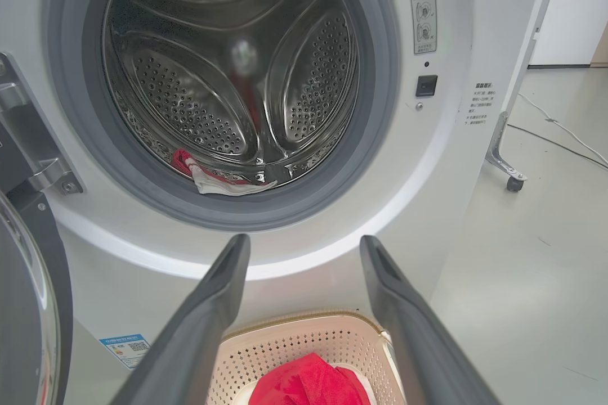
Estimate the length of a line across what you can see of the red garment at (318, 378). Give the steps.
True span ≈ 15.7 cm
Edge pixels: (260, 378), (357, 378)
Apparent span = 357 - 260 = 97 px
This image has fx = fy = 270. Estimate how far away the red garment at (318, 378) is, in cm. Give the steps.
Depth = focal length × true span / apparent span = 270 × 15.7 / 97 = 43.7 cm
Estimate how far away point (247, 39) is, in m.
0.521
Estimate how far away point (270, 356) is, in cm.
45.0
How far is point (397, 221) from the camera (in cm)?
37.1
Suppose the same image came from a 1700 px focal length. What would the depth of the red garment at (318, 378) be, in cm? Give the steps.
Depth = focal length × true span / apparent span = 1700 × 15.7 / 97 = 275.2 cm
